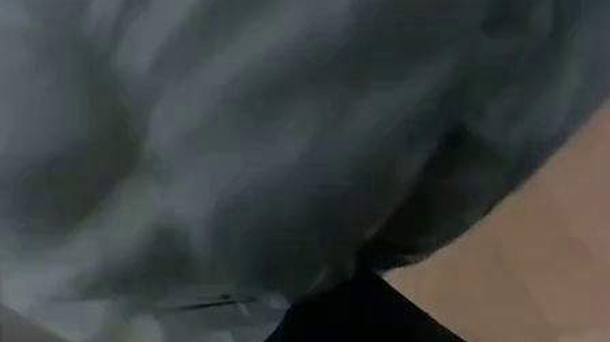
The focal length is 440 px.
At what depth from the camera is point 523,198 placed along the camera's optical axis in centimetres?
28.8

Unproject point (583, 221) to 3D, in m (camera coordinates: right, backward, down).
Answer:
(0.173, -0.270, 0.031)

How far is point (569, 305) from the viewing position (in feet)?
0.884

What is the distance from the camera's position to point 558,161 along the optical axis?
0.916 ft

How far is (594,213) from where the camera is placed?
26.7cm

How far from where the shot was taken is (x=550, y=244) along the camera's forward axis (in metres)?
0.277

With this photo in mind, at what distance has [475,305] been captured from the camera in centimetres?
29.6

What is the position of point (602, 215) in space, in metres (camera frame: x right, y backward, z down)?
(0.182, -0.265, 0.028)

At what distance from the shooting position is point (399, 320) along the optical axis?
0.071 metres

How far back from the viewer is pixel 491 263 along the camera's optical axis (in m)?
0.294

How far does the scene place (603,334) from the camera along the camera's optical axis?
26.0 centimetres

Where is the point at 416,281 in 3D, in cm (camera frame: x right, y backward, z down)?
(8.1, -31.7, 8.1)
